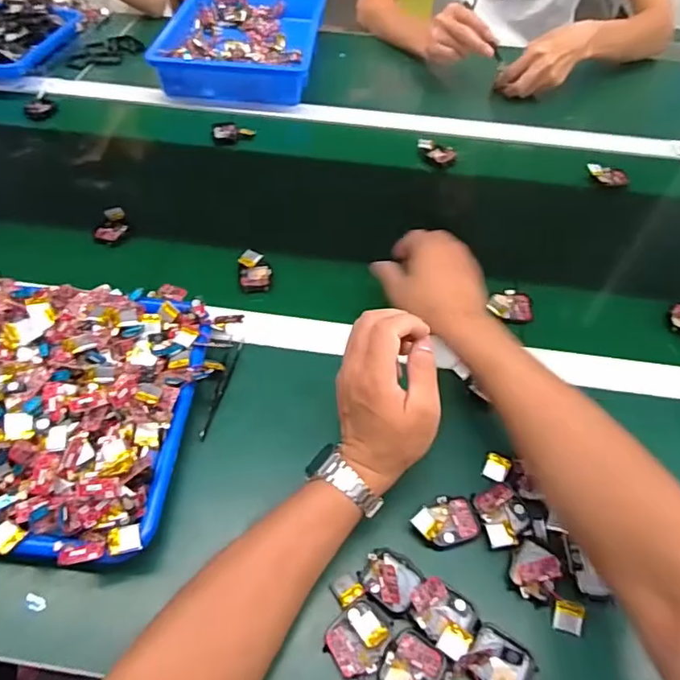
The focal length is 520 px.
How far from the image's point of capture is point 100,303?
49.9 cm

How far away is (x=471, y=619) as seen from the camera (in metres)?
0.388

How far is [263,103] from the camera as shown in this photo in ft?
2.645

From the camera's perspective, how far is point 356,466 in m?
0.381

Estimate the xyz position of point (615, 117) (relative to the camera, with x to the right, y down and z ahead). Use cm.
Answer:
(54.9, -44.4, 105.3)

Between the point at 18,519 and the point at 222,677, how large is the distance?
19.3 cm

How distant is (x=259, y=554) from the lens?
348mm

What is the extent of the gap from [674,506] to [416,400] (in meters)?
0.169

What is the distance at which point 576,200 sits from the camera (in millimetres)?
1057

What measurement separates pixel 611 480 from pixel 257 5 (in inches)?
39.29

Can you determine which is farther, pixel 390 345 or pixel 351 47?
pixel 351 47

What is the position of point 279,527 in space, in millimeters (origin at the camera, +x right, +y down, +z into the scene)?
(-42, 129, 359)

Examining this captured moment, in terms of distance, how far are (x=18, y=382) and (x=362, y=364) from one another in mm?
273

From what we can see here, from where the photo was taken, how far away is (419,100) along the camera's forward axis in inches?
34.62

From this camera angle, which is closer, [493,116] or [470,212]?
[493,116]

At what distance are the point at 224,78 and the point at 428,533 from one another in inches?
27.88

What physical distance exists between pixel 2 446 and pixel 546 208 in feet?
3.520

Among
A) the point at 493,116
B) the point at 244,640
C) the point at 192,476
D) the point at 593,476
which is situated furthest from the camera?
the point at 493,116

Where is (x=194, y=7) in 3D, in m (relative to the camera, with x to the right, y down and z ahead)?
(-0.267, -0.608, 0.938)

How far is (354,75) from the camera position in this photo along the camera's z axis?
0.885 meters

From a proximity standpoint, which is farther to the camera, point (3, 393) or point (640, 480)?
point (3, 393)

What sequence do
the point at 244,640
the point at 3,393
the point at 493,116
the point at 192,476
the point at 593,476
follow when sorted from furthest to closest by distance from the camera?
the point at 493,116 > the point at 192,476 > the point at 3,393 > the point at 593,476 > the point at 244,640

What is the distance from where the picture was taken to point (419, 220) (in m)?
1.348
